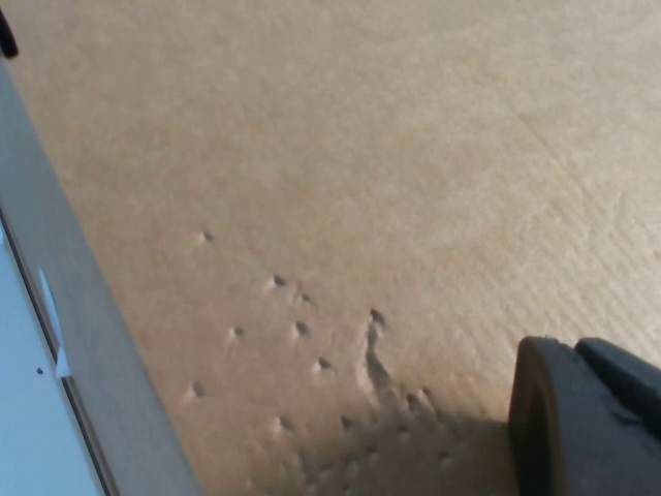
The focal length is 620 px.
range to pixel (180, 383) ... 104 millimeters.
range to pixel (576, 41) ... 189 millimeters.
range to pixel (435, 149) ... 149 millimeters.
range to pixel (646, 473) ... 74 millimeters.
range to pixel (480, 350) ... 122 millimeters.
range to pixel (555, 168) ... 156 millimeters.
